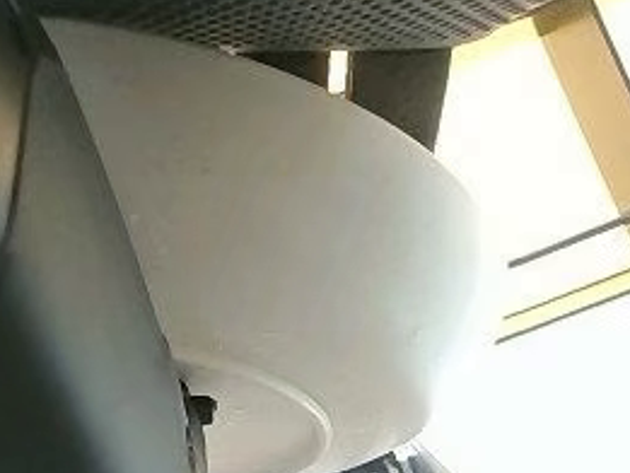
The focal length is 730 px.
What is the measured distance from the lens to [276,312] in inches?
4.14

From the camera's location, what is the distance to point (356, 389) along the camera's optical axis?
0.115 m

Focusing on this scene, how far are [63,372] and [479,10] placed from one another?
57 millimetres

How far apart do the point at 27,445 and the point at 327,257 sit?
0.180 feet

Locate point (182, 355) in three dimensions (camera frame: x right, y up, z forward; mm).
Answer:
(-19, -17, 103)

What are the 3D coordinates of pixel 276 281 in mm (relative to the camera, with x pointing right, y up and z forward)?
(-6, -6, 104)

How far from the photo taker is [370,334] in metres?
0.112

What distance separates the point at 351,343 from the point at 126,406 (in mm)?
48

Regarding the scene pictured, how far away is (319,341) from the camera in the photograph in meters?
0.109

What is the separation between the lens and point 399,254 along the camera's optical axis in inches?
4.38

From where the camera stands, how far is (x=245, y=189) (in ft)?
0.324

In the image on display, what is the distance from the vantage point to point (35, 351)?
57 millimetres

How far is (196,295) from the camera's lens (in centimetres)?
10.1

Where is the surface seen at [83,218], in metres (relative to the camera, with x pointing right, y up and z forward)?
(-0.021, 0.002, 0.065)

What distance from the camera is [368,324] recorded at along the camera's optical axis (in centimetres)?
11.1

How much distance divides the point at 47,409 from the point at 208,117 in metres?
0.047
